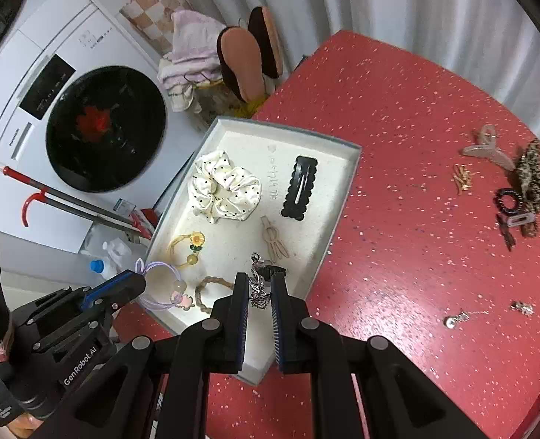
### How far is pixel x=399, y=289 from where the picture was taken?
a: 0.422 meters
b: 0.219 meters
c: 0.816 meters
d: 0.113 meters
b

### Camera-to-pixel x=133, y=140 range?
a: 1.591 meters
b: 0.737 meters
b

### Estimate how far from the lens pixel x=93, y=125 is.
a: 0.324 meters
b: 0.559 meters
b

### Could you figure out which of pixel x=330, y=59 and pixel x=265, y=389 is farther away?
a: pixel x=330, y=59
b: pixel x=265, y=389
a

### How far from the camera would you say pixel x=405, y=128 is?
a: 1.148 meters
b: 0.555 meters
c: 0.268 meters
c

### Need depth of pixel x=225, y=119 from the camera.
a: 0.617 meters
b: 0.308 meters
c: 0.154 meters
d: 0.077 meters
b

